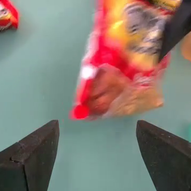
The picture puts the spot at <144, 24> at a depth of 14.3 cm.
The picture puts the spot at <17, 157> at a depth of 5.9 cm.
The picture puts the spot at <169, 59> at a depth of 34.2 cm.
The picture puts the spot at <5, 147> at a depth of 15.8 cm.
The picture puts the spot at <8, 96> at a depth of 18.3 cm.
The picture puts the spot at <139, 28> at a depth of 14.2 cm.
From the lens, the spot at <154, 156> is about 8.7 cm away.
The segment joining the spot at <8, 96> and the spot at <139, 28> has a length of 14.7 cm.
